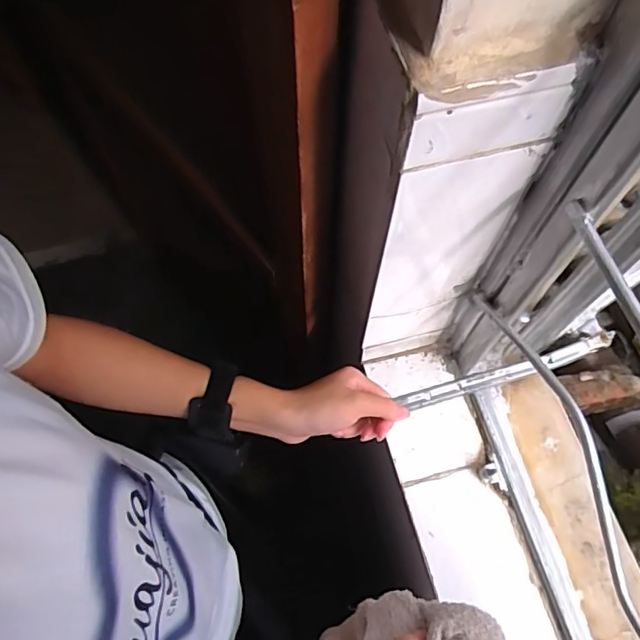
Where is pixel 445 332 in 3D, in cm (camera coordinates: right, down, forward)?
(14.0, 1.5, 59.7)

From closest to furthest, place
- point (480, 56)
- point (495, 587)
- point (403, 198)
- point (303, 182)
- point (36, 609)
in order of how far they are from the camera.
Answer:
point (36, 609), point (480, 56), point (403, 198), point (303, 182), point (495, 587)

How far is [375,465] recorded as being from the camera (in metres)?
0.569

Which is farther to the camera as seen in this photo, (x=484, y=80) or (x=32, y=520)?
(x=484, y=80)

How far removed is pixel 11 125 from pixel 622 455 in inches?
82.22

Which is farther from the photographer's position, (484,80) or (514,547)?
(514,547)

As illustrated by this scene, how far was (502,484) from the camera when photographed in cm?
54.7

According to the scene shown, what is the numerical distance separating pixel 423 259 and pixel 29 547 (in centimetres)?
32.3

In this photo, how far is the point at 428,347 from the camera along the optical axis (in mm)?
614

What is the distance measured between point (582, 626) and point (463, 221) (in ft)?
1.339

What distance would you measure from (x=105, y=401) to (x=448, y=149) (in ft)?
1.056

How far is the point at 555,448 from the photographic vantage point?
0.587 meters

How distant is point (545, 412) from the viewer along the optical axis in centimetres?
60.5

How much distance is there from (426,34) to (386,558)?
46.8 cm

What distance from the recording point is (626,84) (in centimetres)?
28.1

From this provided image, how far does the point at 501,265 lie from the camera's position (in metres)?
0.448

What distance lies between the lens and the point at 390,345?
1.923 feet

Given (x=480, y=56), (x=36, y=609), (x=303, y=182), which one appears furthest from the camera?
(x=303, y=182)

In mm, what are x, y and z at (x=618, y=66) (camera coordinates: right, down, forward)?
(155, -132, 282)

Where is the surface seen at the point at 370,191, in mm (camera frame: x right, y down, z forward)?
(42, -109, 452)

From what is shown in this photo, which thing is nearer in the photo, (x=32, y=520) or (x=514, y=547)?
(x=32, y=520)

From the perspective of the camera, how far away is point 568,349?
1.853ft

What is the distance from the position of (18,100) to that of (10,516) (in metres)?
1.814
